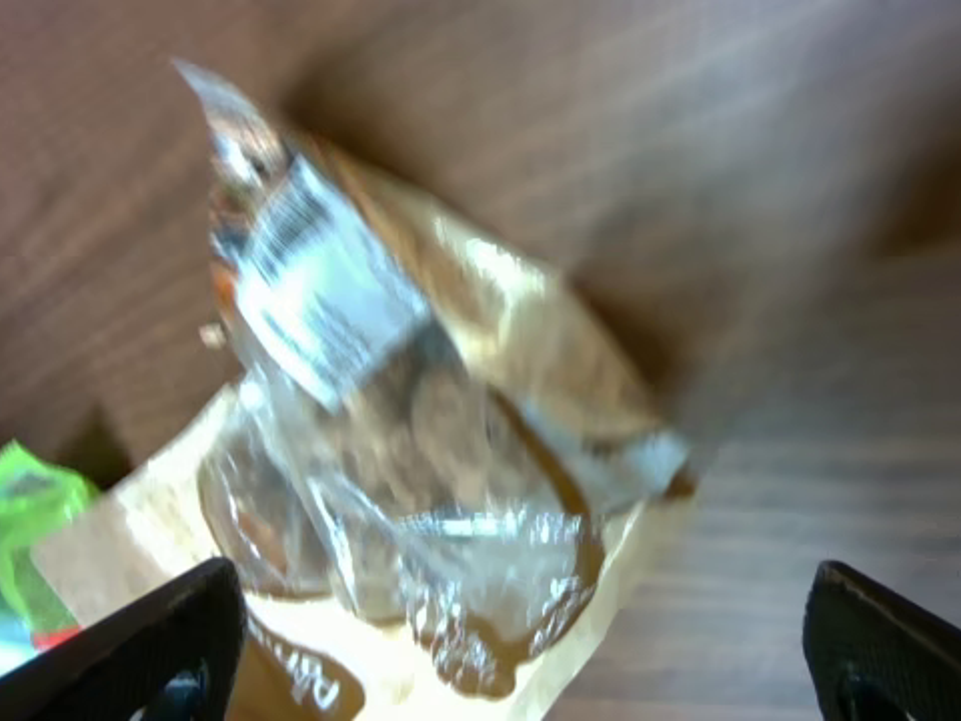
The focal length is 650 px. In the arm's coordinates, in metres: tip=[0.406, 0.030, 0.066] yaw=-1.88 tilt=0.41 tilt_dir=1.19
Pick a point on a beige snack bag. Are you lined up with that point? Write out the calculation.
Beige snack bag: at (427, 469)
Spot straight below the gripper: (645, 392)
Gap right in the picture ≈ -0.046 m
Gap up in the picture ≈ -0.018 m
Picture right, in the arm's axes = (cos(yaw), sin(yaw)) = (cos(-1.88), sin(-1.88)) = (-0.304, -0.953)
Picture up, in the arm's axes = (-sin(yaw), cos(yaw)) = (0.953, -0.304)
Move = gap right · picture right + gap up · picture up = -0.046 · (-0.304, -0.953) + (-0.018) · (0.953, -0.304) = (-0.003, 0.049) m
New position = tip + move = (0.406, 0.030) + (-0.003, 0.049) = (0.403, 0.079) m
Distance to move = √((-0.003)² + 0.049²) = 0.049 m
Lined up (within 0.02 m)? 0.049 ≥ 0.02, so no
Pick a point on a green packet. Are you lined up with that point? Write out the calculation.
Green packet: at (27, 493)
Spot straight below the gripper: (645, 392)
Gap right in the picture ≈ -0.244 m
Gap up in the picture ≈ -0.085 m
Picture right, in the arm's axes = (cos(yaw), sin(yaw)) = (cos(-1.88), sin(-1.88)) = (-0.304, -0.953)
Picture up, in the arm's axes = (-sin(yaw), cos(yaw)) = (0.953, -0.304)
Move = gap right · picture right + gap up · picture up = -0.244 · (-0.304, -0.953) + (-0.085) · (0.953, -0.304) = (-0.007, 0.258) m
New position = tip + move = (0.406, 0.030) + (-0.007, 0.258) = (0.399, 0.288) m
Distance to move = √((-0.007)² + 0.258²) = 0.258 m
Lined up (within 0.02 m)? 0.258 ≥ 0.02, so no
